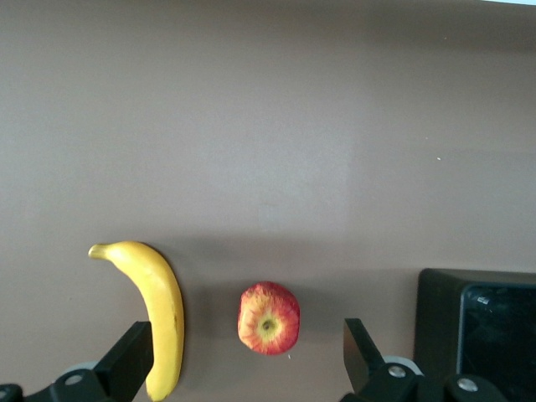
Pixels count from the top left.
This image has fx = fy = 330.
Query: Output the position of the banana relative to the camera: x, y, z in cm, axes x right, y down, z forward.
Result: (-14.8, 6.0, 35.3)
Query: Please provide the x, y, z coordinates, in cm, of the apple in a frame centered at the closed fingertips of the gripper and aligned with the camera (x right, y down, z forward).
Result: (0.9, 4.8, 16.3)
